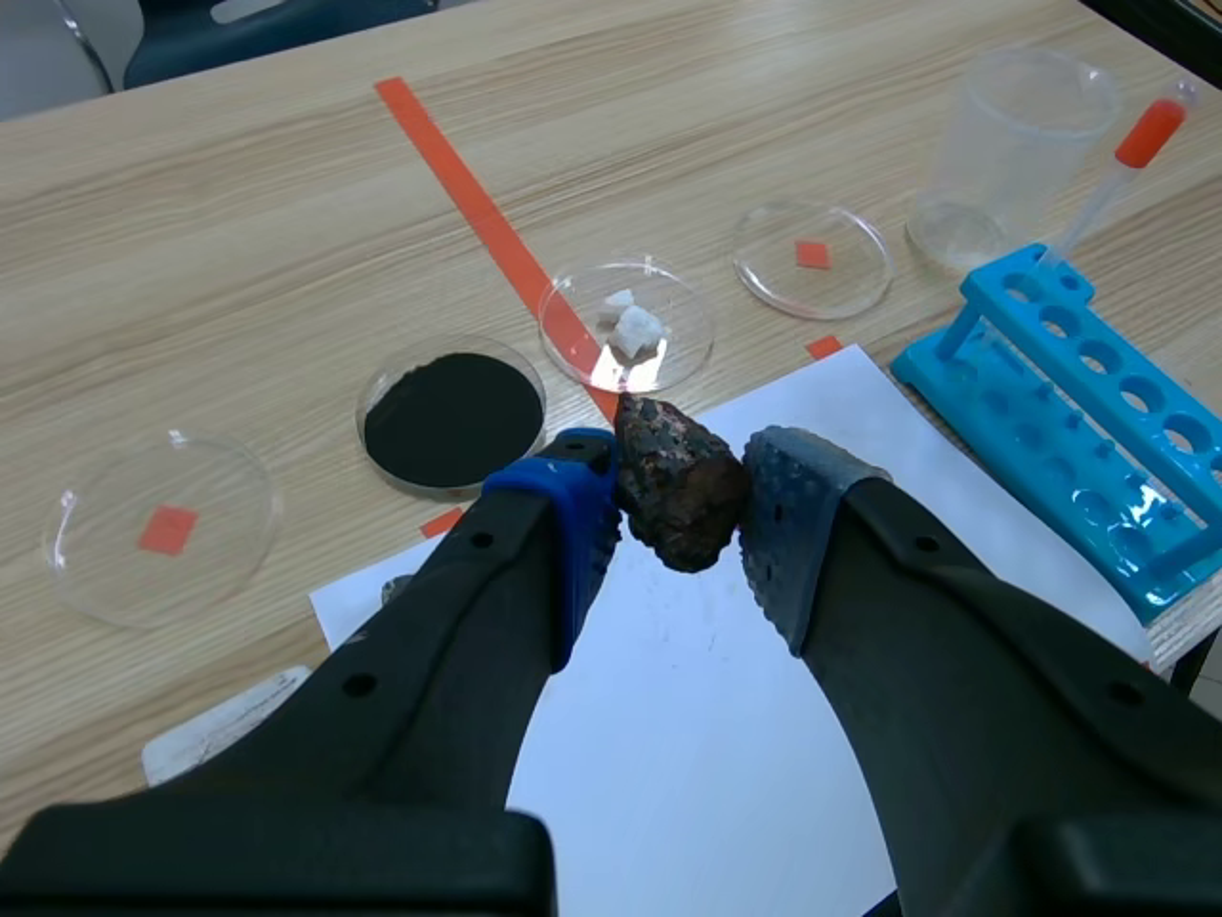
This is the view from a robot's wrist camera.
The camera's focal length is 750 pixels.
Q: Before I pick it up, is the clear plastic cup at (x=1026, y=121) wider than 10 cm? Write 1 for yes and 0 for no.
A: 0
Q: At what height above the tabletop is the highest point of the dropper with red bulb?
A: 15.4 cm
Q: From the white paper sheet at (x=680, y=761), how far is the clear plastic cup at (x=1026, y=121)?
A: 37.2 cm
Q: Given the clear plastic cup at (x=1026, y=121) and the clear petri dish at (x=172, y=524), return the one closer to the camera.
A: the clear petri dish
